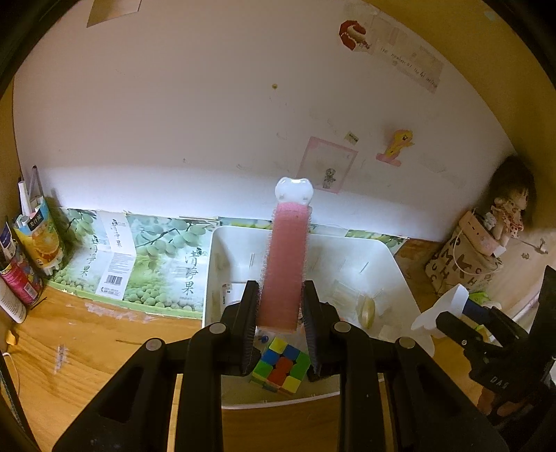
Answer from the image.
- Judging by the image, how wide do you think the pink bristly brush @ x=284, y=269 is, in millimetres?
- 21mm
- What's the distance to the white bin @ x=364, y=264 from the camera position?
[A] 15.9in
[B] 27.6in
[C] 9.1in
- [A]
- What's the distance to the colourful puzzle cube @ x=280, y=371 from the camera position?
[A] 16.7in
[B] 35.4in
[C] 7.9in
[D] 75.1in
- [C]
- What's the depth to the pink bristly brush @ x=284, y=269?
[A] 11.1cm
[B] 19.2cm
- [A]
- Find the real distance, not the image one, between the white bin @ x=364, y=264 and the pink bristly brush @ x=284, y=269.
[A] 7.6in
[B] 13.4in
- [B]
